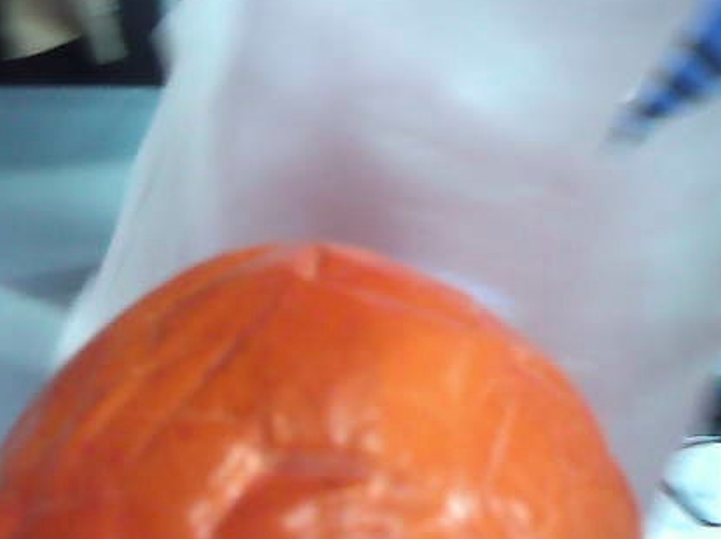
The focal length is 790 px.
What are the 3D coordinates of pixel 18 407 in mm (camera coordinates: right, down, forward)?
(-158, 63, 380)

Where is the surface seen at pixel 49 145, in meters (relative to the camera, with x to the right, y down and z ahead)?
(-0.162, -0.065, 0.419)

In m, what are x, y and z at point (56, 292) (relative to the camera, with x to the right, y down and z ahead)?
(-0.150, 0.011, 0.402)

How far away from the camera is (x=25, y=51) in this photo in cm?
38.7

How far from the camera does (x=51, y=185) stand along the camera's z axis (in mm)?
414

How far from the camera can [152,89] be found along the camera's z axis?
460 millimetres

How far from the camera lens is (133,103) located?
0.450 m

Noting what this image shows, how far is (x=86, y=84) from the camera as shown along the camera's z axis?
0.438m

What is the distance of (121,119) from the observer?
44.3 cm

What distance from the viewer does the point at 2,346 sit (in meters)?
0.383

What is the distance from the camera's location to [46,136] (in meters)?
0.419

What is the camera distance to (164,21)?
477 millimetres
